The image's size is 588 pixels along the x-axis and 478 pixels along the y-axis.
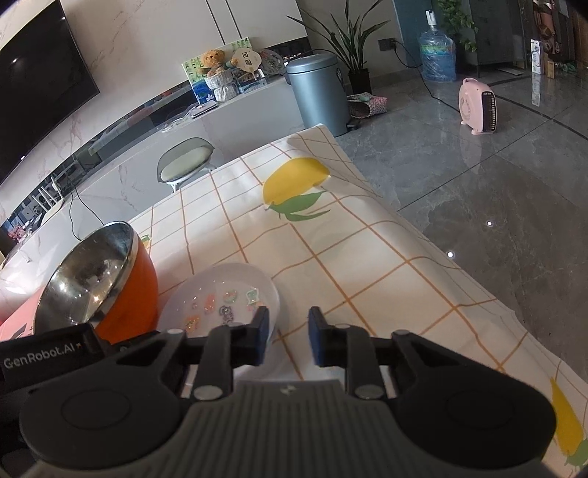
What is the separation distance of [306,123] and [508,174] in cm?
94.9

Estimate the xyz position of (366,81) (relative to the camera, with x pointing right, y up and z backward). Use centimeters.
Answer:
(44.4, 95.8, -133.7)

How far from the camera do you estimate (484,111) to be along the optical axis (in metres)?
0.84

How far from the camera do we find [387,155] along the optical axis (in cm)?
100.5

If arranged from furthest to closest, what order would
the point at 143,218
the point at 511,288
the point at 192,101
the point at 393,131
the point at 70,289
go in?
the point at 192,101, the point at 393,131, the point at 511,288, the point at 143,218, the point at 70,289

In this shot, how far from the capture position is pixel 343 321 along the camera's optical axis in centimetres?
16.2

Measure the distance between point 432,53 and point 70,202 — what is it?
8.047 feet

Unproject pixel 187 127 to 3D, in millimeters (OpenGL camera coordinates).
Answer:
(-485, 571, -1158)

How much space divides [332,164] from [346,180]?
87mm

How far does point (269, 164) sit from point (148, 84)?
4.350 feet

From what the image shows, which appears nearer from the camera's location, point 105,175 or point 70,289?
point 70,289

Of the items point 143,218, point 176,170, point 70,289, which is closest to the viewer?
point 70,289

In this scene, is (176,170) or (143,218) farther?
(176,170)

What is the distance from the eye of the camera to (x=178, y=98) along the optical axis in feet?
4.15

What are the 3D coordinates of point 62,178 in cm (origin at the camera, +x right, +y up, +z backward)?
(-130.8, 40.3, -114.6)

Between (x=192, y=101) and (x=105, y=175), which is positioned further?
(x=192, y=101)

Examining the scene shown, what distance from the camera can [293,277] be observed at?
0.20 meters

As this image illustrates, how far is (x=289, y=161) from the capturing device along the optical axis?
1.050 feet

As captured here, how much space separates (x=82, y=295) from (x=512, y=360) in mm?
321

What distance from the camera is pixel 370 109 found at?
123.5 cm

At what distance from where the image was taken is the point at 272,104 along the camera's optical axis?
124.5cm

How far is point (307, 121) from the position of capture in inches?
48.98

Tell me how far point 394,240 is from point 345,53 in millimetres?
1490
